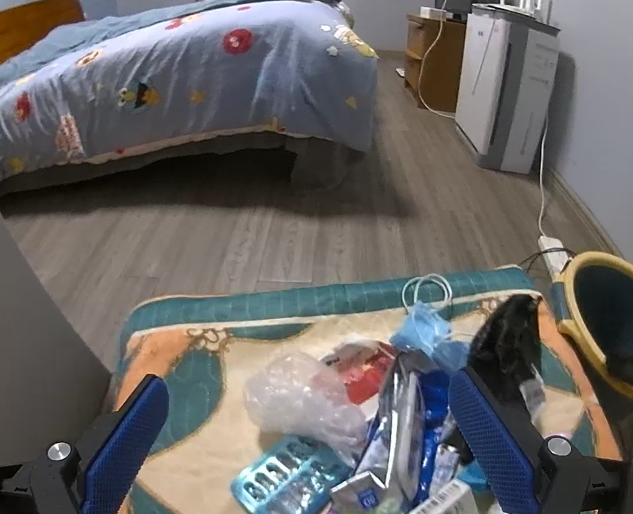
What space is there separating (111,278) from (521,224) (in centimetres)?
113.4

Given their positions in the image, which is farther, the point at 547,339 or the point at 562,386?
the point at 547,339

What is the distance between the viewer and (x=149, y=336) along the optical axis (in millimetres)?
351

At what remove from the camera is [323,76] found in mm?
762

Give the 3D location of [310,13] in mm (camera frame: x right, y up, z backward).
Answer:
(-12, 653, -768)

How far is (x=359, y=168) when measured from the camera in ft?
3.674

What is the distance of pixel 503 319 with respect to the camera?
238 mm

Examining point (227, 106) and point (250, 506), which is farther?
point (227, 106)

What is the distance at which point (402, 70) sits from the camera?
7.684 ft

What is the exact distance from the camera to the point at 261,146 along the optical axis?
911mm

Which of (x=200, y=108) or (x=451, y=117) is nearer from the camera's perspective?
(x=200, y=108)

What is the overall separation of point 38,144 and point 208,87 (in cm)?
69.2

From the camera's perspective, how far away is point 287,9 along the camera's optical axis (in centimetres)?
77.0

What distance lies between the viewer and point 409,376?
252 mm

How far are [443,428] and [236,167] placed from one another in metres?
1.055

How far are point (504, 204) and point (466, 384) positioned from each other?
3.508ft

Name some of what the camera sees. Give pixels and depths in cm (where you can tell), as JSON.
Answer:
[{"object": "white appliance", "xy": [509, 91], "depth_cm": 95.8}, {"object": "clear crumpled bag", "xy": [299, 397]}, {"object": "yellow-rimmed teal bin", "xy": [617, 323]}, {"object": "black plastic bag", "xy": [509, 346], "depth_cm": 23.1}, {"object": "teal-and-orange cushion", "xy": [174, 357], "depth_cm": 33.3}, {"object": "bed", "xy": [174, 74], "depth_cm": 79.7}]

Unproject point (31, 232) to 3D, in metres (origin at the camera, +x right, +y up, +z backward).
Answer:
(-0.996, 0.102, -0.922)
